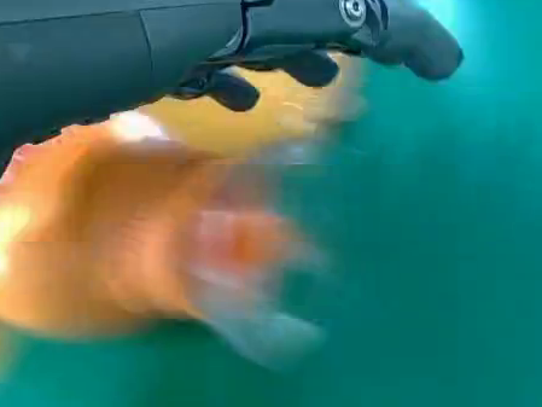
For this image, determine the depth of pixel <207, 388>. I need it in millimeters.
I'd estimate 178 millimeters.
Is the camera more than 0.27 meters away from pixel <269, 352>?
No
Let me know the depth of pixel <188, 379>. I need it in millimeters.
Looks like 184 millimeters.
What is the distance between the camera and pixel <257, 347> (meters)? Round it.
Maybe 0.18 meters.
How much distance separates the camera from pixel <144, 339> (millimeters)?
I'd say 205 millimeters.
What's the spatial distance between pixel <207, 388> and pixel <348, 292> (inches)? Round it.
2 inches or so.
